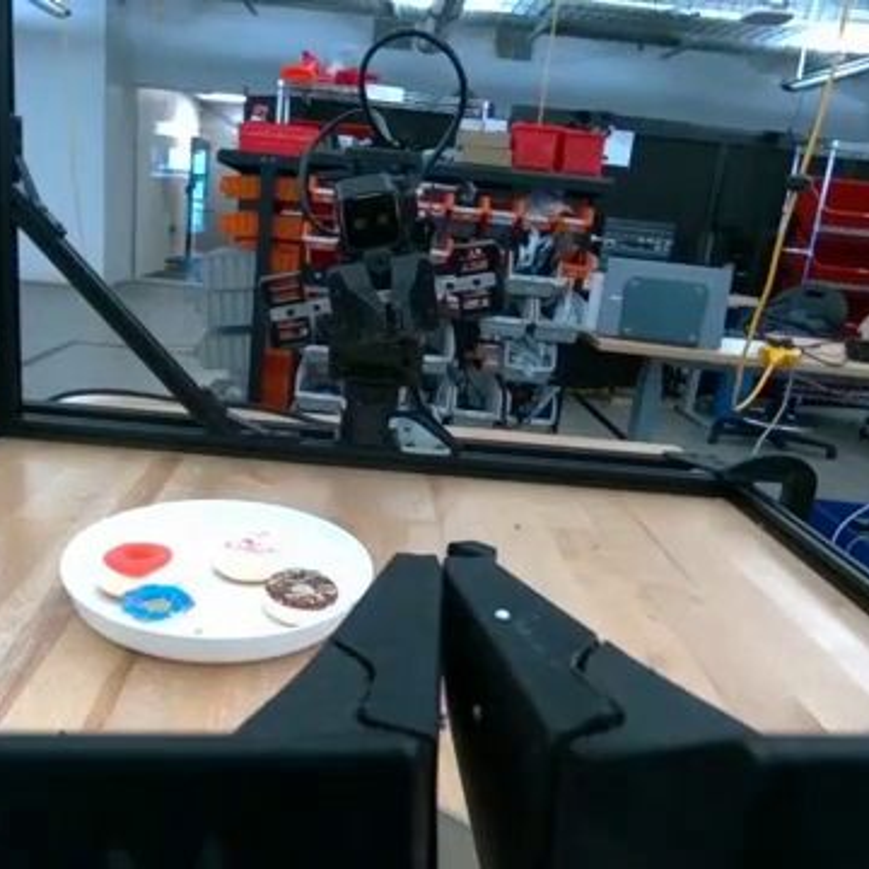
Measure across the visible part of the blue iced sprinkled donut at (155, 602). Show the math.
Real span ≈ 3.9 cm
Edge pixels: (121, 603), (191, 603)
Span in the image = 191 − 121 = 70 px
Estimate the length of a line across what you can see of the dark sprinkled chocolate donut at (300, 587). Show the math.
Real span ≈ 4.3 cm
Edge pixels: (266, 588), (336, 588)
Span in the image = 336 − 266 = 70 px
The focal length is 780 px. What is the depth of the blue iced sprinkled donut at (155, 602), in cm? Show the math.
Depth = focal length × real span ÷ span in the image = 780 × 3.9 ÷ 70 = 43.5 cm
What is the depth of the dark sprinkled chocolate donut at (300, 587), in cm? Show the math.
Depth = focal length × real span ÷ span in the image = 780 × 4.3 ÷ 70 = 47.9 cm
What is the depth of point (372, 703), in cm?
6.2
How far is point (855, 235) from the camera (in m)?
3.439
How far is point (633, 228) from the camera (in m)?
3.449
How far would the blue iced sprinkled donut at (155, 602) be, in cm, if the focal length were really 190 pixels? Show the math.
Depth = focal length × real span ÷ span in the image = 190 × 3.9 ÷ 70 = 10.6 cm
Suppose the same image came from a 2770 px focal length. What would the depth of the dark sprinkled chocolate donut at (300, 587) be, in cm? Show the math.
Depth = focal length × real span ÷ span in the image = 2770 × 4.3 ÷ 70 = 170.2 cm
